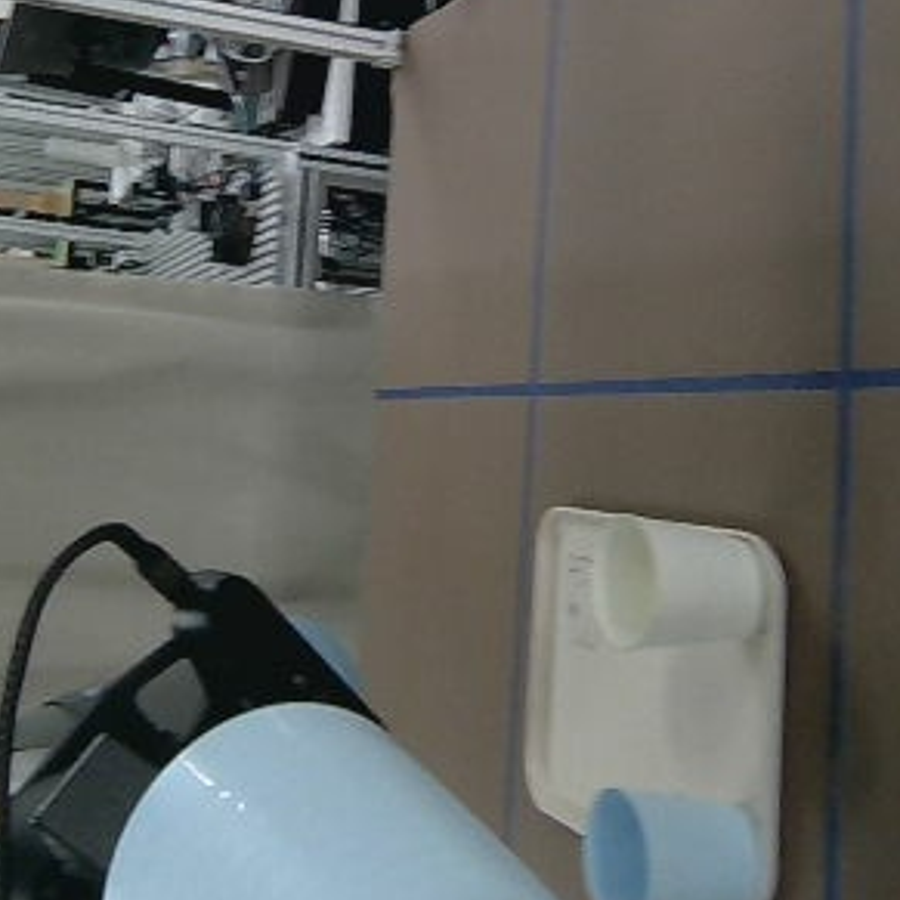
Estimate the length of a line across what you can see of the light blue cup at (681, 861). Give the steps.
Actual size ≈ 9.7 cm
Endpoints: (582, 861), (759, 861)
Apparent size = 759 - 582 = 177 px
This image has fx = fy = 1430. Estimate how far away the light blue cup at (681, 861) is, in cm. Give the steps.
Depth = focal length * actual size / apparent size = 1430 * 9.7 / 177 = 78.4 cm
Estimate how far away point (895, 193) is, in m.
0.767
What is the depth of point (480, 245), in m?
1.317
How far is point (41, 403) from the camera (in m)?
2.016
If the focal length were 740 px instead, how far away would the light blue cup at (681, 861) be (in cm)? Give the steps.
Depth = focal length * actual size / apparent size = 740 * 9.7 / 177 = 40.6 cm
